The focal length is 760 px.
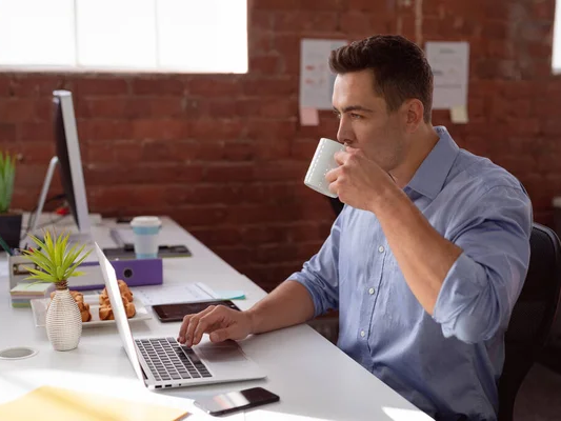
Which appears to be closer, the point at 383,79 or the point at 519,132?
the point at 383,79

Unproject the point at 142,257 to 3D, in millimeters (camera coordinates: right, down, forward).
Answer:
(-414, 141, 2281)

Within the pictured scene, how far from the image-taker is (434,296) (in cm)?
128

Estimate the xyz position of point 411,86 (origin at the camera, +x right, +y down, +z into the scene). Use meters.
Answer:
(0.27, -0.26, 1.59)

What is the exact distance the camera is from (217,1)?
3347 mm

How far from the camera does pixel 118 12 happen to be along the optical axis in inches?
127

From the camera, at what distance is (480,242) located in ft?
4.37

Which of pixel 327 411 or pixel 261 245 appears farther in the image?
pixel 261 245

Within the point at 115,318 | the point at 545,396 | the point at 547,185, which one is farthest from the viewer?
the point at 547,185

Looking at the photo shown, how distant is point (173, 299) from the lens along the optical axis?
1.86 meters

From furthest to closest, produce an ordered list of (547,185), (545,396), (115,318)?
(547,185), (545,396), (115,318)

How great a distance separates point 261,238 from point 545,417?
4.56 feet

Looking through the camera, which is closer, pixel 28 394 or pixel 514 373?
pixel 28 394

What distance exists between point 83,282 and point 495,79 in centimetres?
239

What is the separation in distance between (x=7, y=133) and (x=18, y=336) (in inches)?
67.1

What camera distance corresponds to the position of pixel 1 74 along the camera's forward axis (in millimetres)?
3025

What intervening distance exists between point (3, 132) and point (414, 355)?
2174mm

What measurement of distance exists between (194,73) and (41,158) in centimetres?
72

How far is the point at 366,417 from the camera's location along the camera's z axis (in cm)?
116

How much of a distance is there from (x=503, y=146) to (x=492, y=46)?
1.56ft

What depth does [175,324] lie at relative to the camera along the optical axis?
1.65m

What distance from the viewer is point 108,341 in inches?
60.7

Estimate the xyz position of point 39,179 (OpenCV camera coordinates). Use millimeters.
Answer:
(-991, -128, 3126)
